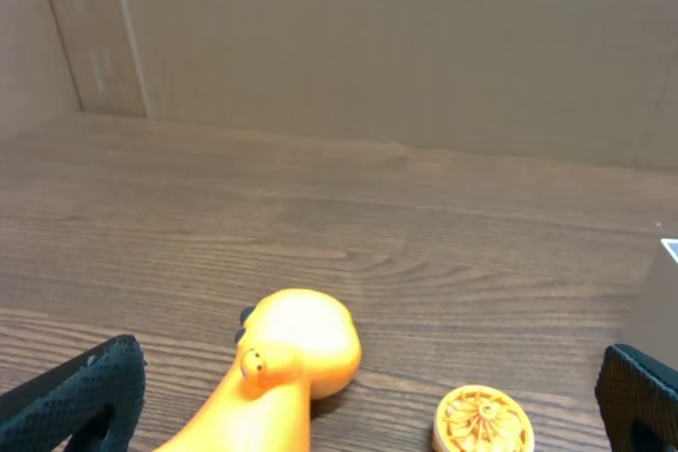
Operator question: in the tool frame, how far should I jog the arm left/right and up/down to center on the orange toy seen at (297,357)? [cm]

left by 3.8 centimeters, down by 10.2 centimeters

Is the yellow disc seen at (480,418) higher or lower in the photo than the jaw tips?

lower

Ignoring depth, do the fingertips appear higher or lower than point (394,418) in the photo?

higher

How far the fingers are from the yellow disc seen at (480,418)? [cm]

18.4 centimeters

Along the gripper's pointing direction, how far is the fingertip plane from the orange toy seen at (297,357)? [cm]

10.1 centimeters

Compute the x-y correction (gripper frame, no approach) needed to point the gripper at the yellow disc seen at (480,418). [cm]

right by 5.6 centimeters, down by 14.4 centimeters

